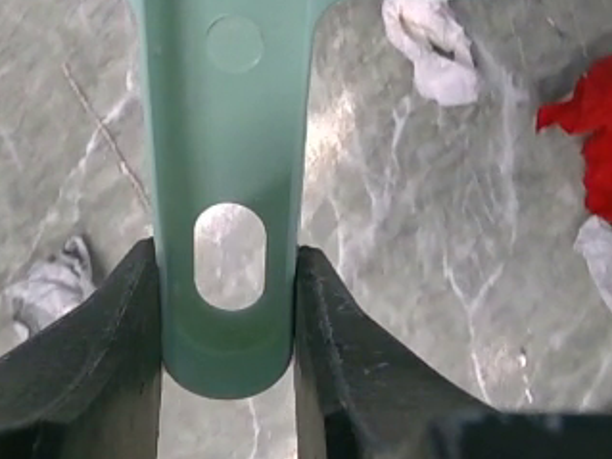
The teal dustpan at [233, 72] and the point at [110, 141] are 30 cm apart.
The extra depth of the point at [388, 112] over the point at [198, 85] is 27 cm.
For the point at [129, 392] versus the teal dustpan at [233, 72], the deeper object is the teal dustpan at [233, 72].
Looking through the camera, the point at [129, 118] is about 40 cm away.
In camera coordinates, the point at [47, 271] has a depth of 40 cm.
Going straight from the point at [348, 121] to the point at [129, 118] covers 12 cm.
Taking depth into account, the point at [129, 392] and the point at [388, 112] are 31 cm apart.
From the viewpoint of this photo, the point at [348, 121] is 39 cm away.
